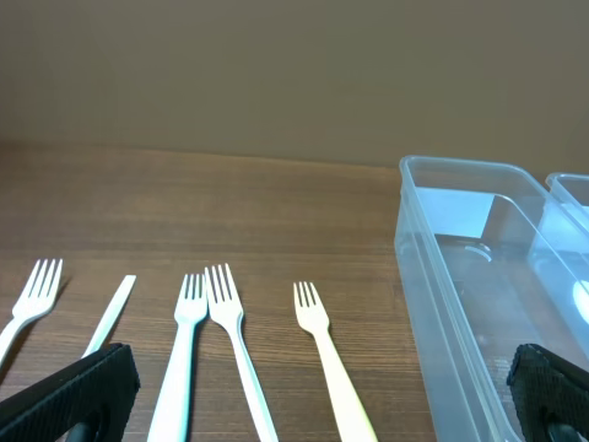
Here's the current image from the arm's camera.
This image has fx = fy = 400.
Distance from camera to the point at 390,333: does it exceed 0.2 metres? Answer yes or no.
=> Yes.
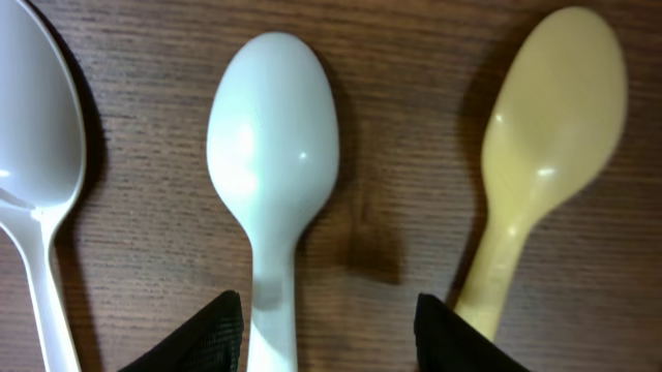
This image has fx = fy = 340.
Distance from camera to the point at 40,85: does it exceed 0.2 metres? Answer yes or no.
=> No.
